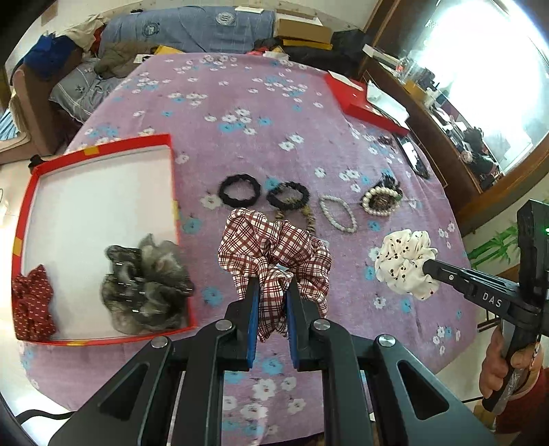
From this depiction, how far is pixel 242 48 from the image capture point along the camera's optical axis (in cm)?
107.6

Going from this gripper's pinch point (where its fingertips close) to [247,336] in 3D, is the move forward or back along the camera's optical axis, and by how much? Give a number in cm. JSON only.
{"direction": "back", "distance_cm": 5.6}

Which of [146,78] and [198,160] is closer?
[198,160]

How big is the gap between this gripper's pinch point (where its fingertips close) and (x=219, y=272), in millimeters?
114

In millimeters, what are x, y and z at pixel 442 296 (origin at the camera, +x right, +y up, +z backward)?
(330, -131, -297)

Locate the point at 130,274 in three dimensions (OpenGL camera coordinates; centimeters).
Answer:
(-12.5, -4.0, -15.1)

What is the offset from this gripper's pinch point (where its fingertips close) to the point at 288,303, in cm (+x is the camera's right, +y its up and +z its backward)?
(0.8, -0.1, 3.3)

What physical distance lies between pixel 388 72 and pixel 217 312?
120.6 centimetres

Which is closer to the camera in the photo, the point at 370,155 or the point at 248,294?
the point at 248,294

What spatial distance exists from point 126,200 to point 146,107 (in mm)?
237

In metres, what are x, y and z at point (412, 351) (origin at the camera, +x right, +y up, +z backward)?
(0.217, -0.190, -0.234)

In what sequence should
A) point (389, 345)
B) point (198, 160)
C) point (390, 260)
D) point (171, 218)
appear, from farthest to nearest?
point (198, 160) → point (171, 218) → point (390, 260) → point (389, 345)

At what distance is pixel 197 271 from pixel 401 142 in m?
0.604

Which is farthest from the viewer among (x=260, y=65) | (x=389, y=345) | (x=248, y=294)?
(x=260, y=65)

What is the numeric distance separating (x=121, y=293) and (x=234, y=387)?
0.145 metres

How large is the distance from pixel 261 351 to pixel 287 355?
29 millimetres

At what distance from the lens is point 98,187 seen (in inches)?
8.47

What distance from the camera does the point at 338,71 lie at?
107.1cm

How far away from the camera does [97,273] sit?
0.175 meters

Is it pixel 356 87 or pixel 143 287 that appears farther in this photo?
pixel 356 87

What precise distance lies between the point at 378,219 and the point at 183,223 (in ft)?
0.991

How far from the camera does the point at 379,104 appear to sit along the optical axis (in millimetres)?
496

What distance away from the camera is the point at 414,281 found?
0.595 feet

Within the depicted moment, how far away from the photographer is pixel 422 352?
0.772ft

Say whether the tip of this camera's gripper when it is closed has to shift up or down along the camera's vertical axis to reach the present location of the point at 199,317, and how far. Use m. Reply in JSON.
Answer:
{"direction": "down", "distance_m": 0.058}

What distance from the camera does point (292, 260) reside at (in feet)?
0.417

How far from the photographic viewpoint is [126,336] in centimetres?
15.6
